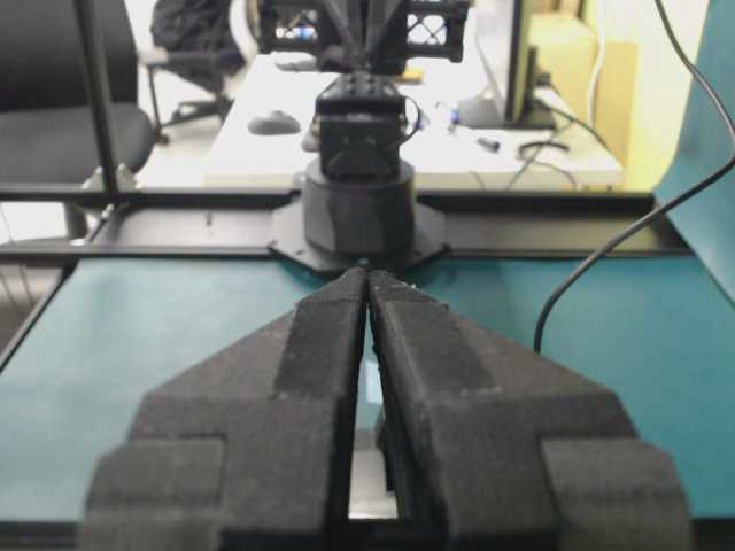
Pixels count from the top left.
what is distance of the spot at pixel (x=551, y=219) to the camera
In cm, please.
86.5 cm from the camera.

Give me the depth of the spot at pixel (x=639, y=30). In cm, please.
Maybe 188.9 cm.

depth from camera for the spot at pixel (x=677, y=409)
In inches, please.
22.8 in from the camera.

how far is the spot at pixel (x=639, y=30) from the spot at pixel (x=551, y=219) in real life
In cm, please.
Straight line: 126.7 cm.

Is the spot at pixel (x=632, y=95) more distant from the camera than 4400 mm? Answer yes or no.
No.

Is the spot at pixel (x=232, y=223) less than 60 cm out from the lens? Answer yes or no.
No.

